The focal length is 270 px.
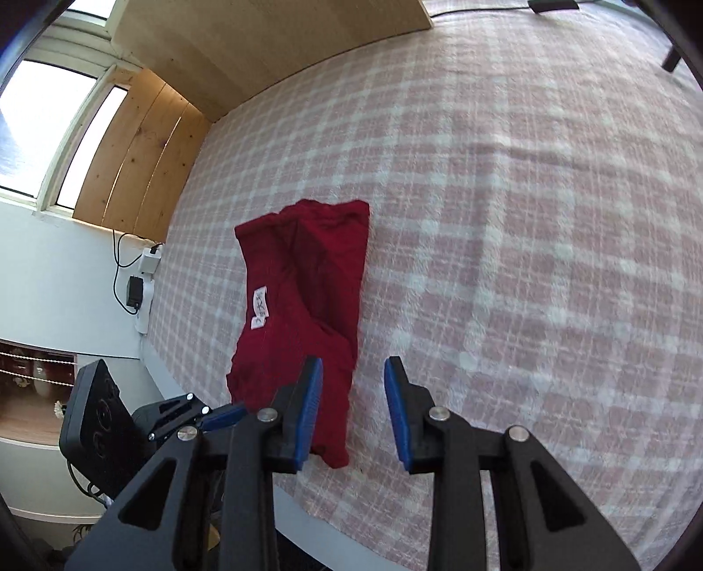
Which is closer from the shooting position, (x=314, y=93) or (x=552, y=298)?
(x=552, y=298)

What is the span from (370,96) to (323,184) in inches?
4.34

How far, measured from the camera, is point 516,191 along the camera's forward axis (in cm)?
14.1

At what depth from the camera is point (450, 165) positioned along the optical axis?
17.0 centimetres

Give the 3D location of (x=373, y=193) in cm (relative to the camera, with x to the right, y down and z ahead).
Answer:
(1.6, -8.0, 20.3)

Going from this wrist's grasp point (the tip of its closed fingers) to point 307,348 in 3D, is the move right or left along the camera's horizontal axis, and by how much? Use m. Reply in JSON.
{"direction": "left", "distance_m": 0.035}

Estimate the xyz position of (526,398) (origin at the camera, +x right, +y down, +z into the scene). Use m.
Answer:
(0.097, 0.057, 0.122)

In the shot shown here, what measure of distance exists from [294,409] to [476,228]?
0.144 metres

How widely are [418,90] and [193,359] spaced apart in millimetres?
428

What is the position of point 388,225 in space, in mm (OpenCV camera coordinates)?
(26, -50, 191)

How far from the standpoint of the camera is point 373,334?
7.25 inches

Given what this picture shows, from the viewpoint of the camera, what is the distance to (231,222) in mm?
327

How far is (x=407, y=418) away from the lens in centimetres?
8.1

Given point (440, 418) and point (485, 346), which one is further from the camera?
point (485, 346)

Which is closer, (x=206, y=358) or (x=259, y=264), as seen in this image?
(x=259, y=264)

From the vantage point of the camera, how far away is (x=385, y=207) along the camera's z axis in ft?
0.638

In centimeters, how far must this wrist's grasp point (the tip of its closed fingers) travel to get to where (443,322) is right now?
6.5

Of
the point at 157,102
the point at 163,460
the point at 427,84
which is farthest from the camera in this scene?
the point at 157,102

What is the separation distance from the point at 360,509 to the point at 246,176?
1.306ft

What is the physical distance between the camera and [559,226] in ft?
0.406

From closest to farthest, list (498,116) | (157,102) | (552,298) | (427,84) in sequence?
1. (552,298)
2. (498,116)
3. (427,84)
4. (157,102)

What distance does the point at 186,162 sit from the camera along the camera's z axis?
0.507m

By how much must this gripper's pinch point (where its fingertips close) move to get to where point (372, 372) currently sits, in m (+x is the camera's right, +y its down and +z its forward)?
(0.012, 0.016, 0.051)

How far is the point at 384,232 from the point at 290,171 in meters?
0.149

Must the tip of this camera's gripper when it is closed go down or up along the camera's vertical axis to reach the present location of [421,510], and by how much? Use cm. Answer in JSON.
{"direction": "down", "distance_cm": 11.3}

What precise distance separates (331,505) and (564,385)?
19.7cm

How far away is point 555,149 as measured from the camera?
0.412 ft
